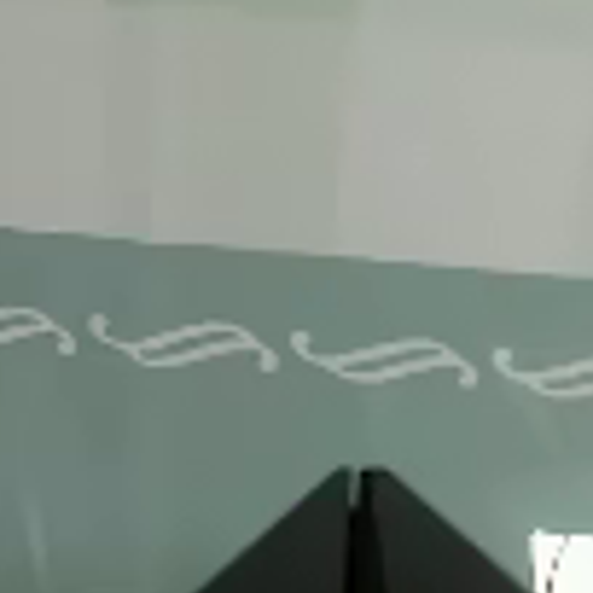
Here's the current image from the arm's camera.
Point <49, 566> is at a depth of 27.8 cm.
The distance from the camera to point <293, 142> is 23.6 cm.
Point <508, 200> has a depth from the camera of 24.1 cm.
The image puts point <526, 177> at a depth of 23.9 cm.
Looking through the camera, point <450, 177> is about 23.9 cm away.
